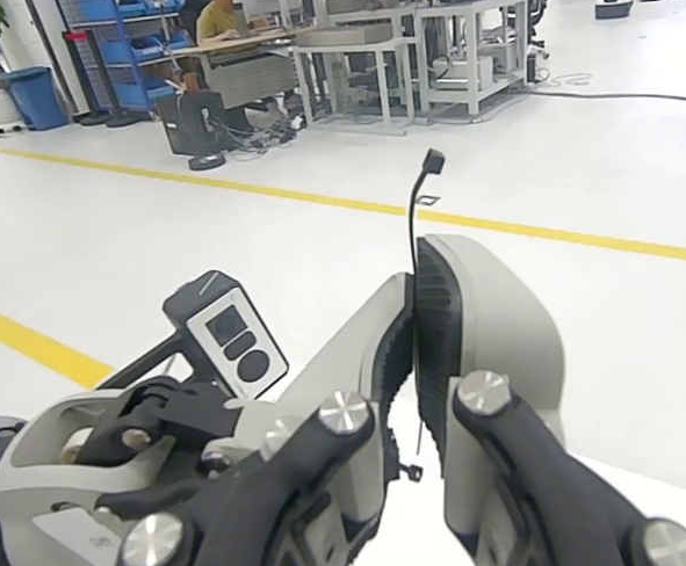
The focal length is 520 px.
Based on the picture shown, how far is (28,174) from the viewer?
4040mm

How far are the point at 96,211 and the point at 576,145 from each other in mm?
2916

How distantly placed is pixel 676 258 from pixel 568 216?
1.773ft

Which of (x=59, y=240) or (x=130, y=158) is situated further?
(x=130, y=158)

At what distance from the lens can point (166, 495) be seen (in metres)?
0.17

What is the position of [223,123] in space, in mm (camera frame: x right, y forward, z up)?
(-824, 3823, 1155)

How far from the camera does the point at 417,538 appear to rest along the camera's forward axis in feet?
1.42

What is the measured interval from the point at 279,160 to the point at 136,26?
7.148ft

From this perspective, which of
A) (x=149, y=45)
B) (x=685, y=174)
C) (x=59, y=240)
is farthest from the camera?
(x=149, y=45)

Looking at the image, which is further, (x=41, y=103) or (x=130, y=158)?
(x=41, y=103)

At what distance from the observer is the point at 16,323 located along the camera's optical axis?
226.4 centimetres

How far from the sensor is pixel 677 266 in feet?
5.97

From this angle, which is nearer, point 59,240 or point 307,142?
point 59,240

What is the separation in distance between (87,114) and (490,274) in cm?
569.0

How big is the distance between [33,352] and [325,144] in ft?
7.63

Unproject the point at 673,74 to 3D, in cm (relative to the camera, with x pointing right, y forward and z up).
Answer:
(276.2, 389.4, 174.1)

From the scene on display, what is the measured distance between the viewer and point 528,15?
4110 millimetres

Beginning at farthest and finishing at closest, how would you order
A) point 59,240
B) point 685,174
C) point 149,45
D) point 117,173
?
1. point 149,45
2. point 117,173
3. point 59,240
4. point 685,174

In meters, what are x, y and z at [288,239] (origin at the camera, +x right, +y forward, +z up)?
(-0.238, 2.546, 0.215)

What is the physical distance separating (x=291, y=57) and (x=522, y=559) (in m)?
4.43

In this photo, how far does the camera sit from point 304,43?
12.743ft

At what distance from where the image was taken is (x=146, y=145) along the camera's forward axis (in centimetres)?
430.4

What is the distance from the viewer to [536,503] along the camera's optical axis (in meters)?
0.07
